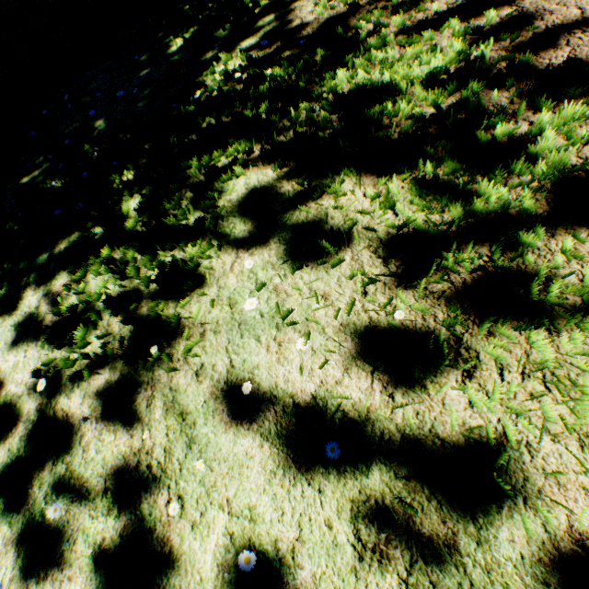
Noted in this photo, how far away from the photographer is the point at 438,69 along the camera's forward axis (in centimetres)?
223

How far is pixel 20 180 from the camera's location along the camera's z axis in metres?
3.99

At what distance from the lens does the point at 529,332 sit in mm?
1357

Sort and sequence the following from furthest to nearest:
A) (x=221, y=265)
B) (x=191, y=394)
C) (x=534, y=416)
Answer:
(x=221, y=265) > (x=191, y=394) > (x=534, y=416)

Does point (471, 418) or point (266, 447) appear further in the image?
point (266, 447)

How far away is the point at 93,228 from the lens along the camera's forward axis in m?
2.87

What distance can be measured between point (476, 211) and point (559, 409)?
42.1 inches

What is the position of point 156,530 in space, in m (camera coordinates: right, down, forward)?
(-0.72, 1.23, 1.53)

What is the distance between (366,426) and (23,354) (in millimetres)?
2755

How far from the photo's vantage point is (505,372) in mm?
1368

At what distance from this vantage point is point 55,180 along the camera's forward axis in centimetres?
359

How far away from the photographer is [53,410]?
6.72 feet

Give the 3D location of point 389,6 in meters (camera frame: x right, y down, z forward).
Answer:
(0.93, -2.79, 2.86)

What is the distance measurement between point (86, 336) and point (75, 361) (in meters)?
0.19

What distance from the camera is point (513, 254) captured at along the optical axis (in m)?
1.48

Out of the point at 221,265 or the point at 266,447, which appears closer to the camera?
the point at 266,447

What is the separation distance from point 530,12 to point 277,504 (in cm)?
385

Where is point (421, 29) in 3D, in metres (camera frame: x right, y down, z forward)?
(1.11, -2.31, 2.57)

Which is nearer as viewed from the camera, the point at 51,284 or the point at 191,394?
the point at 191,394

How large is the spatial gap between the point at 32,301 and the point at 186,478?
2314mm

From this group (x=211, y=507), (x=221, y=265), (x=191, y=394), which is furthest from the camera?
(x=221, y=265)

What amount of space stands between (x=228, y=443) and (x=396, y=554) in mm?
904

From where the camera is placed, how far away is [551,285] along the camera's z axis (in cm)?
143
